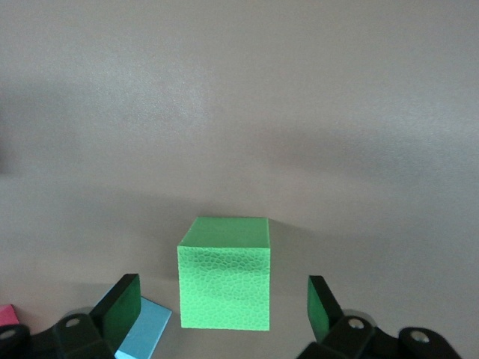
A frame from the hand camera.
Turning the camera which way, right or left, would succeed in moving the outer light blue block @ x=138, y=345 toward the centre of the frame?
Left.

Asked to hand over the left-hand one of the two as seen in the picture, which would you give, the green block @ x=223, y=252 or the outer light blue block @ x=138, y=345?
The outer light blue block.

